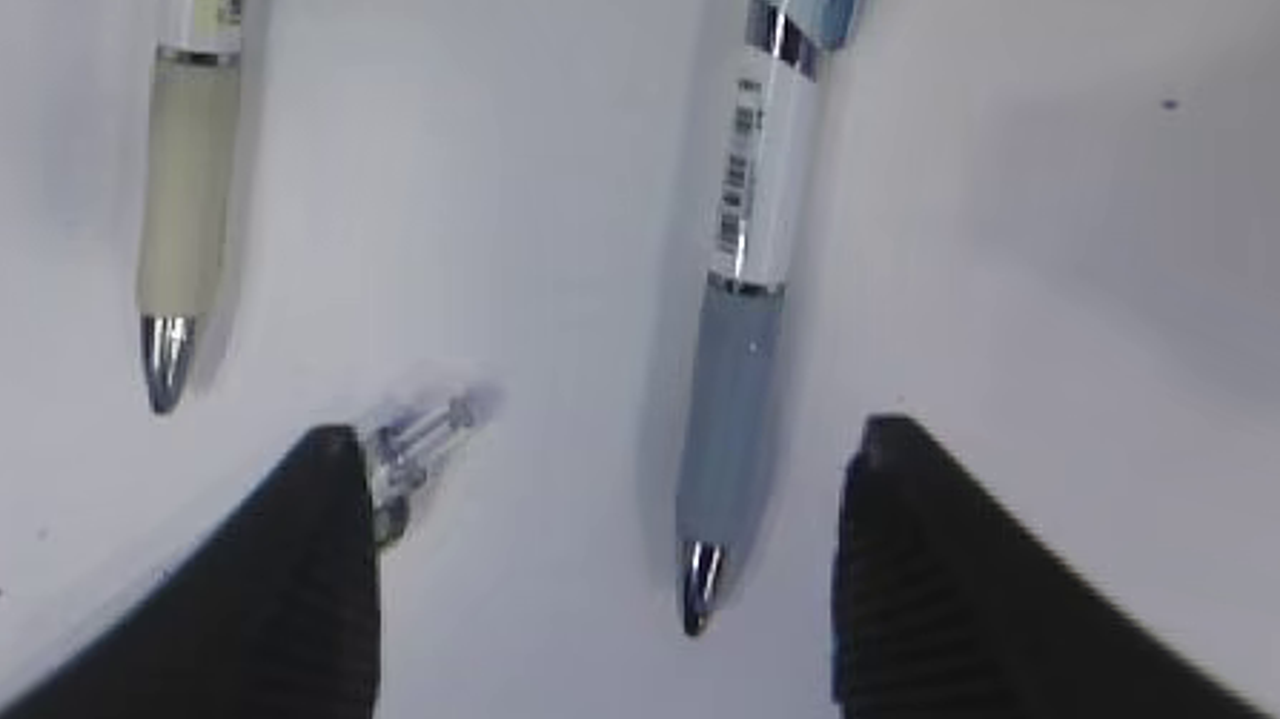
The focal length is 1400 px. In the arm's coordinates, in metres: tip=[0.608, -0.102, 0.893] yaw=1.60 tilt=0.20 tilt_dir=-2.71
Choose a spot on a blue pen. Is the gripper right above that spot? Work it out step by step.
Blue pen: pixel (774, 121)
Going straight down, the gripper lands at: (635, 187)
Error right in the image ≈ 0.019 m
Error up in the image ≈ 0.011 m
Image right, in the arm's axes = (cos(yaw), sin(yaw)) = (cos(1.60), sin(1.60)) = (-0.029, 1.000)
Image up, in the arm's axes = (-sin(yaw), cos(yaw)) = (-1.000, -0.029)
Move = error right · image right + error up · image up = 0.019 · (-0.029, 1.000) + 0.011 · (-1.000, -0.029) = (-0.012, 0.019) m
Goal = tip + move = (0.608, -0.102) + (-0.012, 0.019) = (0.596, -0.083) m
Length of the move = √((-0.012)² + 0.019²) = 0.022 m
Lined up (within 0.02 m)? 0.022 ≥ 0.02, so no
